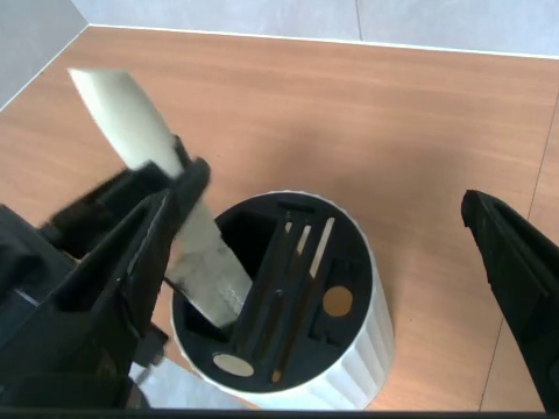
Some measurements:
(1) Of the surface at (361, 359) and the surface at (118, 246), which has the smaller depth?
1: the surface at (361, 359) 2: the surface at (118, 246)
Solution: 2
(2) Of the surface at (486, 83) and the surface at (168, 54), which has the smaller depth?
1: the surface at (168, 54) 2: the surface at (486, 83)
Solution: 2
(3) Of the surface at (84, 363) and the surface at (375, 71), which has the smaller depth?
1: the surface at (84, 363) 2: the surface at (375, 71)
Solution: 1
(4) How far is the surface at (422, 119) from me, looking through this camera?
1: 19.5 centimeters 2: 32.7 centimeters 3: 54.9 centimeters 4: 11.6 centimeters
Solution: 3
(5) Taking depth into account, what's the distance between the surface at (168, 54) and the surface at (486, 83)?
1: 14.5 centimeters 2: 66.1 centimeters 3: 31.0 centimeters 4: 6.8 centimeters
Solution: 2
